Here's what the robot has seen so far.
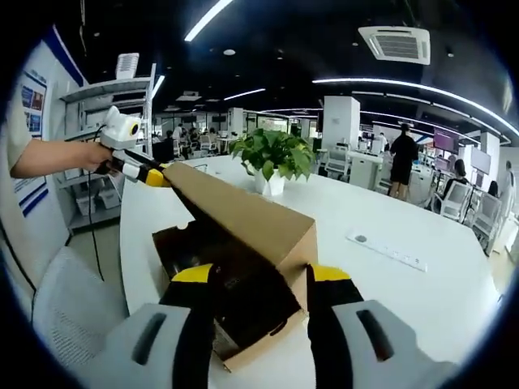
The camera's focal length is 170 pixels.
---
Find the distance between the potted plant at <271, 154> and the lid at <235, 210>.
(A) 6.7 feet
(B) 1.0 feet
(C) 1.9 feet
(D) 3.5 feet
C

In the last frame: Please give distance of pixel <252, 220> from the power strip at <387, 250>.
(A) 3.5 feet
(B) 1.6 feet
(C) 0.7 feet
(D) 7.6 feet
B

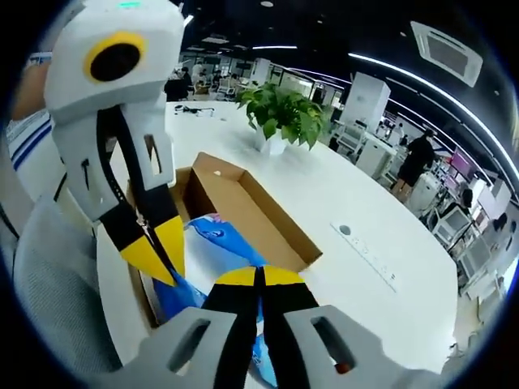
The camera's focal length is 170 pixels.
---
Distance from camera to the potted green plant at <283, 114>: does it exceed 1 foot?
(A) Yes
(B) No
A

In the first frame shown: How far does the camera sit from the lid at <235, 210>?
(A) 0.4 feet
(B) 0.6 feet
A

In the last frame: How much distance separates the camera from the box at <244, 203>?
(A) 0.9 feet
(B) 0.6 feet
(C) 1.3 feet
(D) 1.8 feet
C

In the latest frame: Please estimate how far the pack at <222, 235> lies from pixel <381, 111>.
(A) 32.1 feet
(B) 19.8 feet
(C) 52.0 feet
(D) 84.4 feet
B

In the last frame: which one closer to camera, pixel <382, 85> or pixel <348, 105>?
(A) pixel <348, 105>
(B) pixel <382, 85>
B

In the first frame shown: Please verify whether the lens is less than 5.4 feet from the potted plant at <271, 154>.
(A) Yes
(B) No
A

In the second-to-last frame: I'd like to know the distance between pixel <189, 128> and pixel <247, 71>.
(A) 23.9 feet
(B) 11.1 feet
B

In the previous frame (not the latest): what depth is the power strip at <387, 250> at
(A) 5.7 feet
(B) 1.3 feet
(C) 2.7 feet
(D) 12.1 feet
B

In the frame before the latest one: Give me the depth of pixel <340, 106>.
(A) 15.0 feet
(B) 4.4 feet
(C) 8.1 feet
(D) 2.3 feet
A

